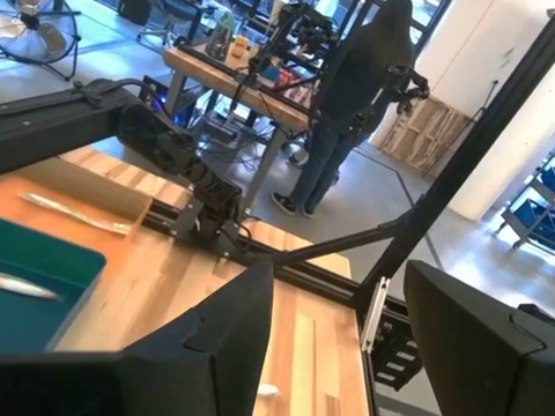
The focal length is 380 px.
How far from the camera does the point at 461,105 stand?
4.527 metres

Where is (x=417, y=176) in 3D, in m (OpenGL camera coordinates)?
(1.985, 0.450, -5.132)

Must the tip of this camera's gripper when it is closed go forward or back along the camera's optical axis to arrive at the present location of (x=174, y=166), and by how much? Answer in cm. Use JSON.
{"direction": "forward", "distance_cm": 35.6}

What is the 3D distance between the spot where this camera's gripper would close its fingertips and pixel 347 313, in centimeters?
72.6

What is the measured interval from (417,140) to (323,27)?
137.74 inches

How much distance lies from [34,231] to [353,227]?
2776mm

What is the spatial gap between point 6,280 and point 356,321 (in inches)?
23.76

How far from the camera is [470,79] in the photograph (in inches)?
172.17

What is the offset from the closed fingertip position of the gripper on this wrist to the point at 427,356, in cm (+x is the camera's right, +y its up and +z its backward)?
(1.6, -1.6, 2.1)

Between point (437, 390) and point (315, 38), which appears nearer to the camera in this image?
point (437, 390)

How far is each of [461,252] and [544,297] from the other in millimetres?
950

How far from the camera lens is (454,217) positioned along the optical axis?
434.4 centimetres

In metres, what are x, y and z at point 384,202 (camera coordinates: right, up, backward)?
(1.138, 0.056, -3.893)

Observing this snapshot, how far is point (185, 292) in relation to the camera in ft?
2.152

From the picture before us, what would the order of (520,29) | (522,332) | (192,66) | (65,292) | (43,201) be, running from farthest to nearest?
(520,29) > (192,66) > (43,201) > (65,292) > (522,332)

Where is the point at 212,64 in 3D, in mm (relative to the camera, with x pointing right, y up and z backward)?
(-331, 741, -1967)

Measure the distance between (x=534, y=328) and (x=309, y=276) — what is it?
0.766m

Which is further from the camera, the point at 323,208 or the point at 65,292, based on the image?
the point at 323,208

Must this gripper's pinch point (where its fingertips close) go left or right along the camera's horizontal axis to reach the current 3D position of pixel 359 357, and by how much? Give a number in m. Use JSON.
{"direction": "right", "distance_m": 0.135}

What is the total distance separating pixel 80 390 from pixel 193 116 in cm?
302.1

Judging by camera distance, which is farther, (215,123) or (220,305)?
(215,123)

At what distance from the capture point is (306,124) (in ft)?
6.202

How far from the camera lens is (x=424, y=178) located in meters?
5.170

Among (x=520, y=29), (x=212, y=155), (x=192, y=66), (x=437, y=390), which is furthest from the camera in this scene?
(x=520, y=29)

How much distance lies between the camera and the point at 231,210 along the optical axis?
730 mm

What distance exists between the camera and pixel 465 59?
4.300m

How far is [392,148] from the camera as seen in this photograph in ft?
16.949
